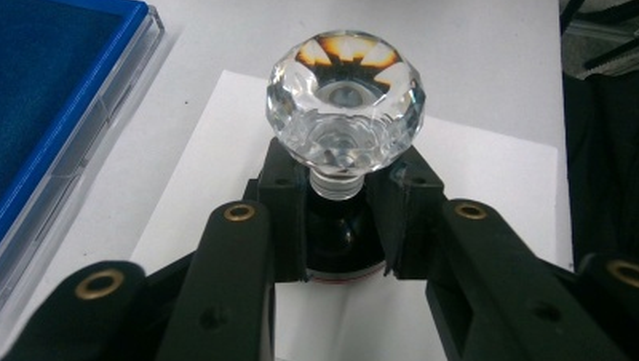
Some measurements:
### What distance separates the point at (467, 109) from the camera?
Estimated at 15.0 centimeters.

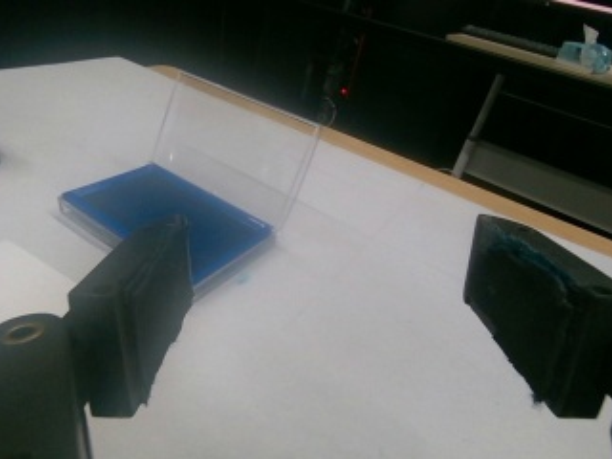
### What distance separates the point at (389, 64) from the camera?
Estimated at 184.2 centimeters.

